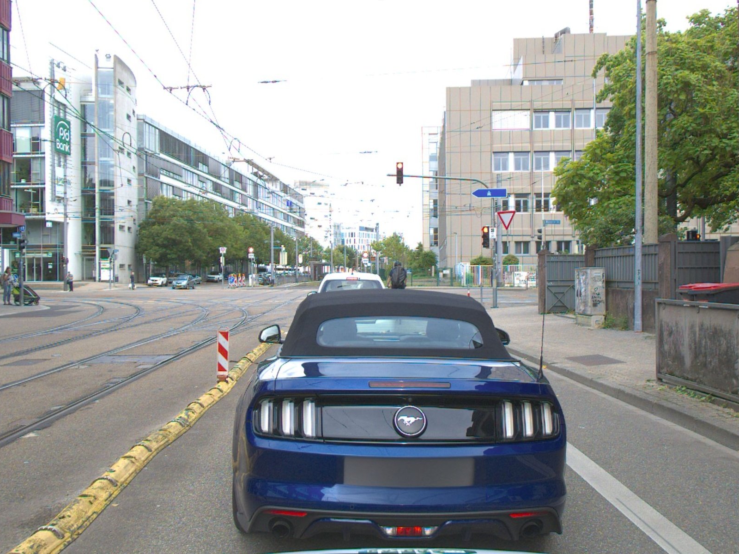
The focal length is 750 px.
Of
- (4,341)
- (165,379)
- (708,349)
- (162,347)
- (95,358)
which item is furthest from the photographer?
(4,341)

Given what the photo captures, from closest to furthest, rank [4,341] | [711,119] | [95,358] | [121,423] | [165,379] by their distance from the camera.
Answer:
[121,423] < [165,379] < [95,358] < [4,341] < [711,119]

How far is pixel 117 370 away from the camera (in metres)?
11.7

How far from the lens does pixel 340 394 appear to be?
138 inches

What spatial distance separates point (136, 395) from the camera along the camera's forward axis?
9263mm

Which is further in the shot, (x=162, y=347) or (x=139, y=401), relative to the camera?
(x=162, y=347)

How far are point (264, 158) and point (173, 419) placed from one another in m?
18.6

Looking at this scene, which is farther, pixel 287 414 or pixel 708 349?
pixel 708 349

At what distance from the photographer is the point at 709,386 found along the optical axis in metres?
8.36

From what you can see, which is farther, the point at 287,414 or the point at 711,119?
the point at 711,119

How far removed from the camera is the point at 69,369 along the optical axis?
12.1 metres

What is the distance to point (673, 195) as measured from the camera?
29.8 metres

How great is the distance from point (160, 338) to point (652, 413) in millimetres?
12197

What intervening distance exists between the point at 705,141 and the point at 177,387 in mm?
20468

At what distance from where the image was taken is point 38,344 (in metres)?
16.2

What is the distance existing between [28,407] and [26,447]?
2079 mm

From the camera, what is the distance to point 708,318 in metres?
8.40

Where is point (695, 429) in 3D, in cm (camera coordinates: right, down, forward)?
(330, 147, 752)

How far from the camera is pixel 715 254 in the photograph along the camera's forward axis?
14.7 m

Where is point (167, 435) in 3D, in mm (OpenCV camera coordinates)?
(-1832, 1367, 6796)

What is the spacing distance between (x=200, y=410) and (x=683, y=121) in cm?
2126

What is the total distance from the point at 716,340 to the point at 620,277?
9.55m

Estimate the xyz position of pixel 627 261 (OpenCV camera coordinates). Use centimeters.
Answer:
(596, -34, 1716)
